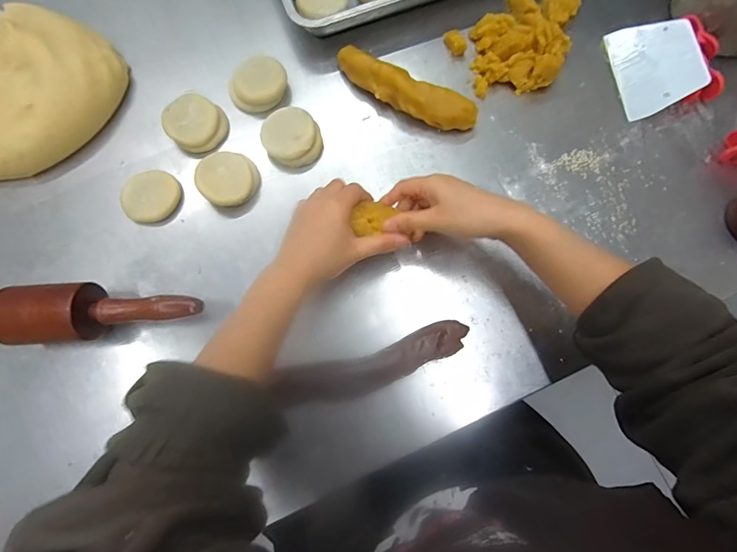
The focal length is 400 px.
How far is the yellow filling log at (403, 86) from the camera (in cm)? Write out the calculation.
Edges: (337, 61), (476, 123)
True size ~ 18.3 cm
Size in the image = sqrt((476 - 337)**2 + (123 - 61)**2) = 152 px
Depth = focal length * true size / size in the image = 400 * 18.3 / 152 = 48.2 cm
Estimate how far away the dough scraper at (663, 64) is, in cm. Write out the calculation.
Edges: (614, 79), (702, 51)
True size ~ 11.2 cm
Size in the image = sqrt((702 - 614)**2 + (79 - 51)**2) = 92 px
Depth = focal length * true size / size in the image = 400 * 11.2 / 92 = 48.7 cm
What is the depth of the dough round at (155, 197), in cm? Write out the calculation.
Edges: (120, 196), (183, 196)
True size ~ 7.3 cm
Size in the image = 183 - 120 = 63 px
Depth = focal length * true size / size in the image = 400 * 7.3 / 63 = 46.3 cm
